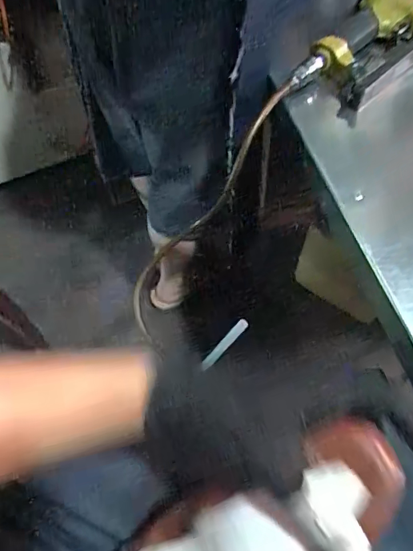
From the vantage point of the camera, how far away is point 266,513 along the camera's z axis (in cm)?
26.3

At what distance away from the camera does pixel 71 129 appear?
1.337m

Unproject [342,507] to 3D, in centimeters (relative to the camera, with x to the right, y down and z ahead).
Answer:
(7.2, 12.3, 23.3)

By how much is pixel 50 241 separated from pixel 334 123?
3.745 feet

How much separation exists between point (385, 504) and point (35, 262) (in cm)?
143.6

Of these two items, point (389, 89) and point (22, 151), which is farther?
point (22, 151)

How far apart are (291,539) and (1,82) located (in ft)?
3.991

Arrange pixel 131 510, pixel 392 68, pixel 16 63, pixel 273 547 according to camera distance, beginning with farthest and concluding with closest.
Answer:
1. pixel 16 63
2. pixel 392 68
3. pixel 131 510
4. pixel 273 547

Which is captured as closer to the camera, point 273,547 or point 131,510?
point 273,547

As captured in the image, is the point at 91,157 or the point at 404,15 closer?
the point at 404,15

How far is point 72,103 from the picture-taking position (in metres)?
1.226

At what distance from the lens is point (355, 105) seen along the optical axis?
58.9 cm

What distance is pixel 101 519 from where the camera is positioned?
0.371 metres

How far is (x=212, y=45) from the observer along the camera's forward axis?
1.871 feet

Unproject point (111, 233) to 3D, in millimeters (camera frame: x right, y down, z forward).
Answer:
(-307, -132, 1455)

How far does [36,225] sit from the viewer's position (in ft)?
4.907

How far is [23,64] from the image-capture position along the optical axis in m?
1.074

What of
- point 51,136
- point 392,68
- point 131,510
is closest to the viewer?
point 131,510

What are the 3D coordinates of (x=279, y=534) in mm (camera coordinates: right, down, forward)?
(44, 157, 262)

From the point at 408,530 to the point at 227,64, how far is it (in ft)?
1.851

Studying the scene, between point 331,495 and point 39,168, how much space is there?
142.5 cm

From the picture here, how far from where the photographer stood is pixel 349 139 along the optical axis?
61.2 centimetres

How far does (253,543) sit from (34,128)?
1.303 meters
